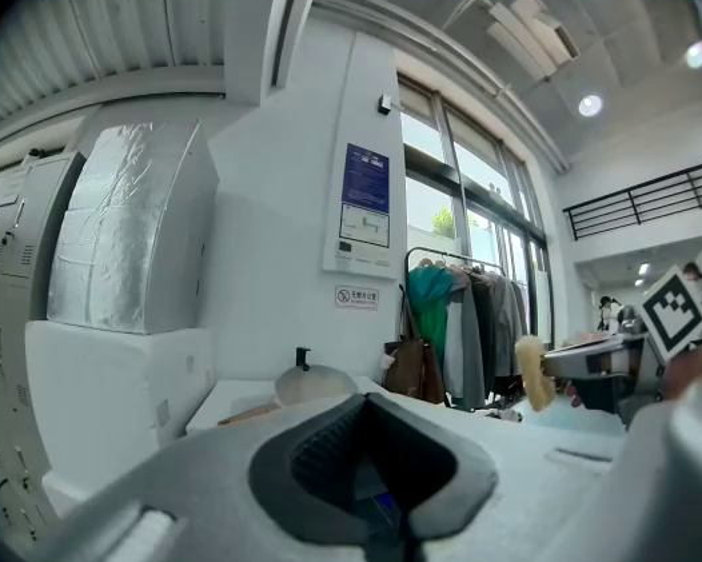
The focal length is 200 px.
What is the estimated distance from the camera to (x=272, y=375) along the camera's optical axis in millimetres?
853

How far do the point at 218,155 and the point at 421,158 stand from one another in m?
1.729

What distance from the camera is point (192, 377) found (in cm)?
54.9

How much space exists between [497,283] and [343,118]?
1.531 meters

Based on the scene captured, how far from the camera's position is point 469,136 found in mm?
2590

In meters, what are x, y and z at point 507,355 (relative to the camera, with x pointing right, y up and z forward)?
(0.976, -0.453, 0.997)

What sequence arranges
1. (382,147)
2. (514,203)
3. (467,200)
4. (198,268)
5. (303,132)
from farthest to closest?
(514,203), (467,200), (382,147), (303,132), (198,268)

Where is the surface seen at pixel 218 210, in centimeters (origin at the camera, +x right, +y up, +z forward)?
(-65.1, 35.5, 88.9)

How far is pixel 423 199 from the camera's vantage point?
1.858 metres

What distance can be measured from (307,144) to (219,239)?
76.2cm

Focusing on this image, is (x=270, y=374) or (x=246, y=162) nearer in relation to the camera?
(x=270, y=374)

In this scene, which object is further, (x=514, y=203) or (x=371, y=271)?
(x=514, y=203)

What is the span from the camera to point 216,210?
0.886 metres

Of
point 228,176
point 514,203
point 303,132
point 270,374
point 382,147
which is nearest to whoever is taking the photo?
point 270,374

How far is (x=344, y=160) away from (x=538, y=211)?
13.726 ft

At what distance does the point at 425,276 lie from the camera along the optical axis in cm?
114.2

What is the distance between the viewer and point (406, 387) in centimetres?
78.3

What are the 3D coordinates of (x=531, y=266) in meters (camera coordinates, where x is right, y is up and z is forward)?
(2.823, 0.292, 2.499)

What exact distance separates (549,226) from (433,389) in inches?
168.06

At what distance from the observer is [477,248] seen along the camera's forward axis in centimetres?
199.7

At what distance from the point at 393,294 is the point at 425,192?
4.343 feet

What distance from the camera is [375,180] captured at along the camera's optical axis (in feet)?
3.965

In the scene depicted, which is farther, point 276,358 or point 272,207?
point 272,207
